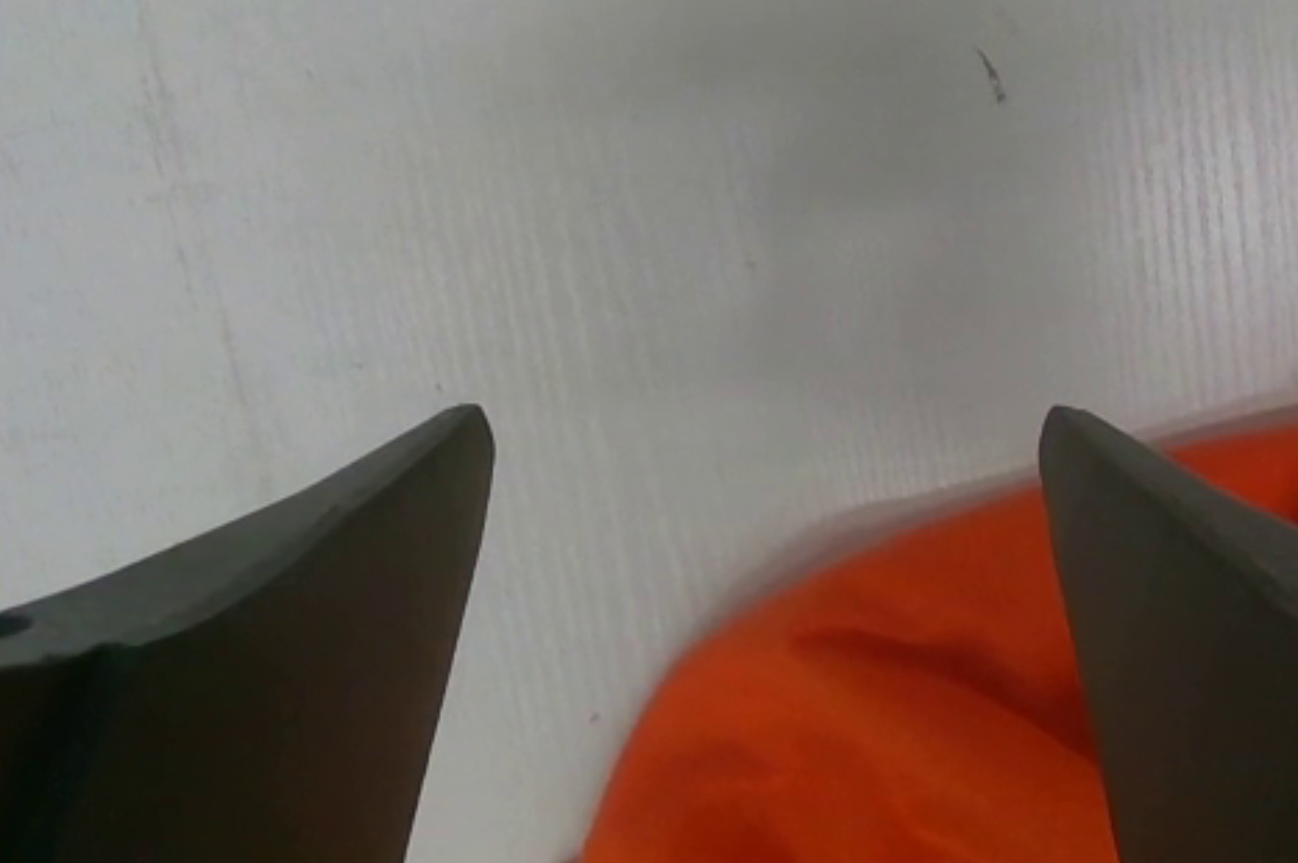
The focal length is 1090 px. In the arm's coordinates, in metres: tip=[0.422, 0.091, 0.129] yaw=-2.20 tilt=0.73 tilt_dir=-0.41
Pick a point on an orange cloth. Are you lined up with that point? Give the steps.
Orange cloth: pixel (859, 786)
Going straight down, the gripper lands at: (856, 312)
Gap right in the image ~ 0.004 m
Gap up in the image ~ -0.117 m
Image right, in the arm's axes = (cos(yaw), sin(yaw)) = (cos(-2.20), sin(-2.20)) = (-0.589, -0.808)
Image up, in the arm's axes = (-sin(yaw), cos(yaw)) = (0.808, -0.589)
Move = gap right * image right + gap up * image up = 0.004 * (-0.589, -0.808) + (-0.117) * (0.808, -0.589) = (-0.097, 0.066) m
Goal = tip + move = (0.422, 0.091) + (-0.097, 0.066) = (0.325, 0.157) m
Length of the move = sqrt((-0.097)**2 + 0.066**2) = 0.117 m
Lined up (within 0.02 m)? 0.117 >= 0.02, so no
